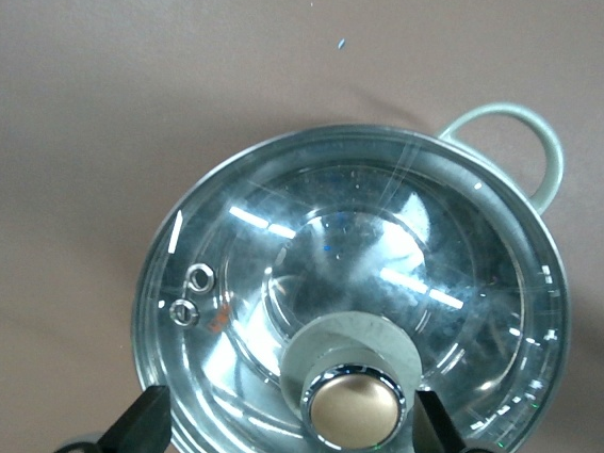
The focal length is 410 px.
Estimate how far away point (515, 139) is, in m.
0.324
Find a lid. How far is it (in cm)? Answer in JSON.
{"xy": [354, 223], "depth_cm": 28.5}
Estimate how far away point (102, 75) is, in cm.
32.2
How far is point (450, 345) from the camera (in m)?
0.285
